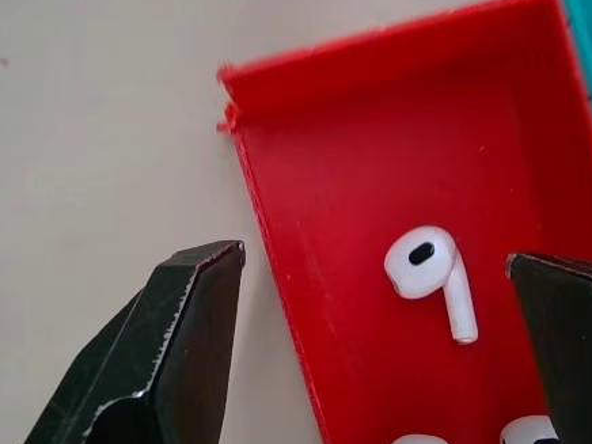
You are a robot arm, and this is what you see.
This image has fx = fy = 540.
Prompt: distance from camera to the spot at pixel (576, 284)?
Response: Roughly 7.5 cm from the viewpoint.

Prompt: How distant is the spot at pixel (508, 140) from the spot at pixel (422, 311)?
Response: Roughly 4.7 cm in a straight line.

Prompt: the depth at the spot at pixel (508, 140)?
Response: That's 12.9 cm.

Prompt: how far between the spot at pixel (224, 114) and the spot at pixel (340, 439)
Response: That's roughly 8.1 cm.

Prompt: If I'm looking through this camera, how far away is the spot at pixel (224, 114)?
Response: I'd say 12.8 cm.

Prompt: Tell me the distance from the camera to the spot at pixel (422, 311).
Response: The depth is 12.8 cm.

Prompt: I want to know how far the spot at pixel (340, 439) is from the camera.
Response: That's 12.6 cm.

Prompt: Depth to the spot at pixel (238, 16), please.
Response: Close to 13.4 cm.

